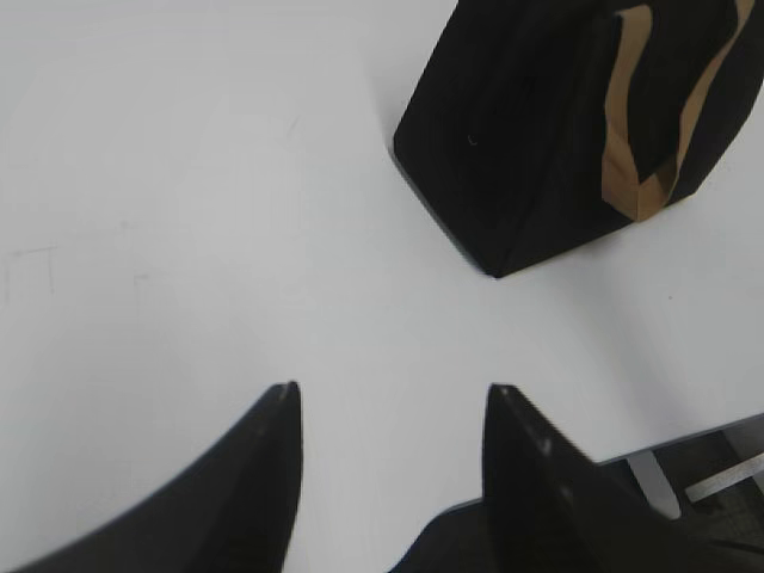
the move, not forward, that aims the claw at the bag at (561, 119)? No need to be exact.
Answer:
10 cm right and 4 cm up to line up with the bag at (561, 119).
From the camera, how far is the bag at (561, 119)? No need to be exact.
Answer:
33 cm, roughly.
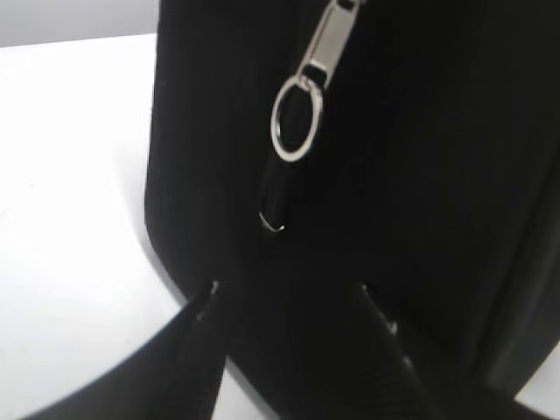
From the camera, how far is the bag at (378, 269)? No need to be exact.
Answer:
12 cm, roughly.
